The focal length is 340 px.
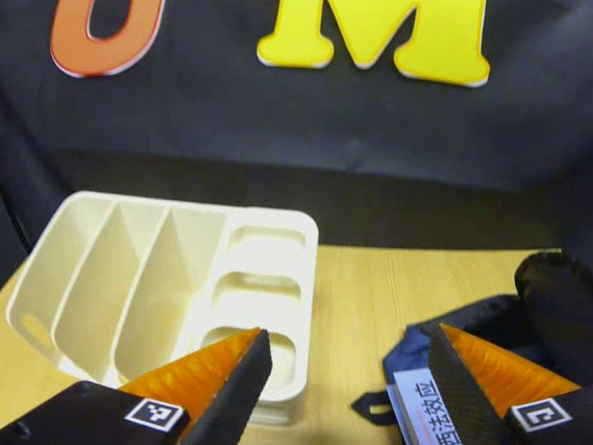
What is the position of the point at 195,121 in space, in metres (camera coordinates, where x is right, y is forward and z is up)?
(-0.163, 0.476, 0.172)

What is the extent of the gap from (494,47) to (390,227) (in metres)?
0.375

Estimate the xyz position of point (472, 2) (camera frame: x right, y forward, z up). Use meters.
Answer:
(0.216, 0.294, 0.329)

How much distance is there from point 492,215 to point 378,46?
0.374m

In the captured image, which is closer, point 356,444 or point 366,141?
point 356,444

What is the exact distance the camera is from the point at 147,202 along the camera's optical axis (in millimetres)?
379

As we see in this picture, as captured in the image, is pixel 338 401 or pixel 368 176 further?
pixel 368 176

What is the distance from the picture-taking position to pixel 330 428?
312 mm

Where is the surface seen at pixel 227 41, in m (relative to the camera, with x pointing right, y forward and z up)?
(-0.109, 0.392, 0.281)

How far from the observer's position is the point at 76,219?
39.6 cm

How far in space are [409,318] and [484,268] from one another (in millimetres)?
209

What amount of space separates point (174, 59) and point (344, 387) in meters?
0.558

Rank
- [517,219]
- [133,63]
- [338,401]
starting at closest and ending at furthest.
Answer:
[338,401] → [133,63] → [517,219]

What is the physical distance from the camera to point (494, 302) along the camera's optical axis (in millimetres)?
380

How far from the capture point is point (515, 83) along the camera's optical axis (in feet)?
1.184

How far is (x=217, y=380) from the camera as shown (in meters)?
0.104

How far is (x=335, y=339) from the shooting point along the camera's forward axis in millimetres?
427

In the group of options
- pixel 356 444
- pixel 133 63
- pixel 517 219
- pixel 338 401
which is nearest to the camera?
pixel 356 444

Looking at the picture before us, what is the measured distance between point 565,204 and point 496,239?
0.515ft

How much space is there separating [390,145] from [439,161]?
8.1cm

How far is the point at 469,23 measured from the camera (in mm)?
315

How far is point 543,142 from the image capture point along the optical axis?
1.254 feet

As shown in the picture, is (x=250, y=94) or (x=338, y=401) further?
(x=250, y=94)
